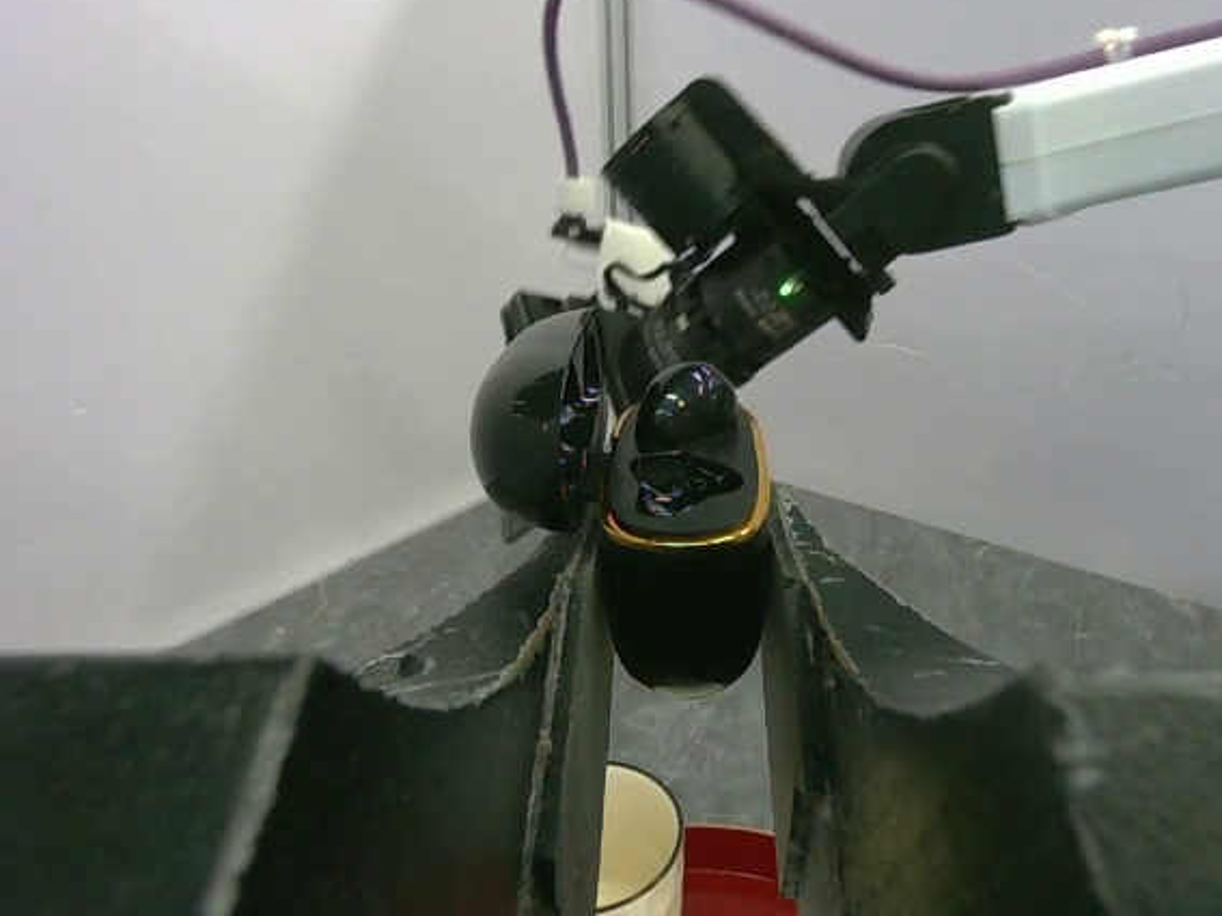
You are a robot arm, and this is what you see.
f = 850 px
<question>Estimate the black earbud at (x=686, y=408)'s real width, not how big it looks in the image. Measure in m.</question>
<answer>That'd be about 0.015 metres.</answer>
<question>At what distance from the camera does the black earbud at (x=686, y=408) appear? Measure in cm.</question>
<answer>Looks like 12.5 centimetres.</answer>
